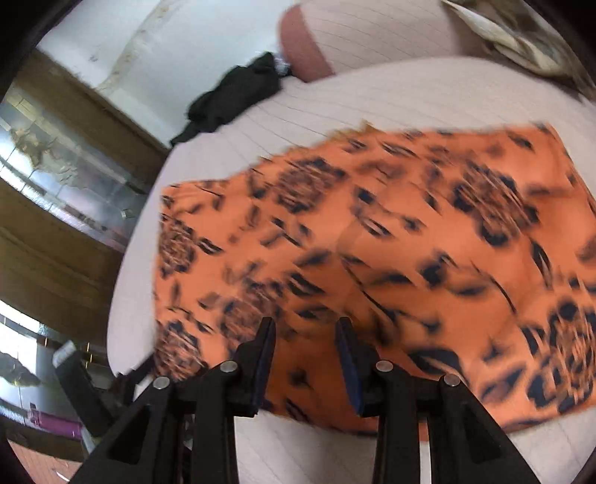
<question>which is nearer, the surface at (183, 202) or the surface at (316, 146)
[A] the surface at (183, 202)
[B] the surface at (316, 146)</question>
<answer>B</answer>
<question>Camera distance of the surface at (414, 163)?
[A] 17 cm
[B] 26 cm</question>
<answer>A</answer>
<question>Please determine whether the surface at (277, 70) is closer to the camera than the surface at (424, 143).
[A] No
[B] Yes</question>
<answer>A</answer>
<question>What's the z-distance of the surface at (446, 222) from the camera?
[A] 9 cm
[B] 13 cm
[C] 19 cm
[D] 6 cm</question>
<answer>B</answer>
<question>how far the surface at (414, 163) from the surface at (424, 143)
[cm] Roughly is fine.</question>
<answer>3 cm.</answer>
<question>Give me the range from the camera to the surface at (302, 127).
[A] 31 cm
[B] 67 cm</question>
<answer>A</answer>
